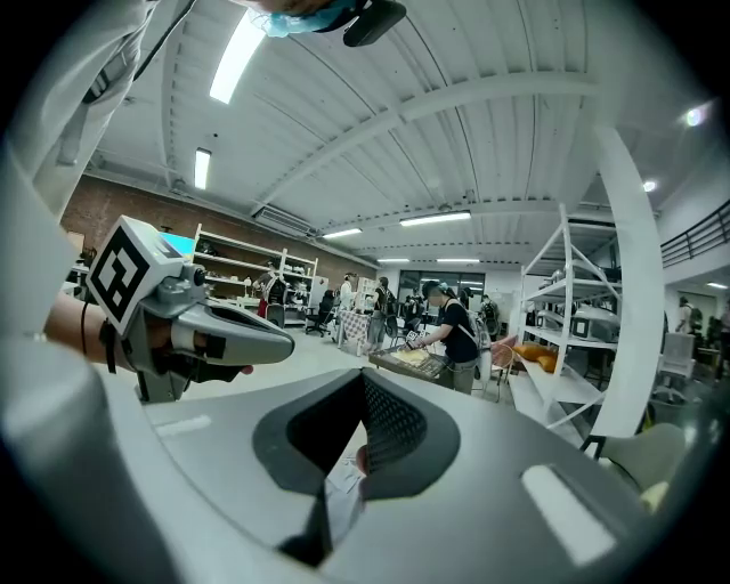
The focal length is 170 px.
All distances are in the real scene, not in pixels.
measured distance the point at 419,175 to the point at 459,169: 0.6 metres
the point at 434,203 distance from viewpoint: 2.7 metres
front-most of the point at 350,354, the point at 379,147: The point at 379,147
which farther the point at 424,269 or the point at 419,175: The point at 424,269
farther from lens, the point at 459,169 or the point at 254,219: The point at 254,219
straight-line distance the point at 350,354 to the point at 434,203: 3.2 metres
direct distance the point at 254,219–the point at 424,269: 4.6 metres
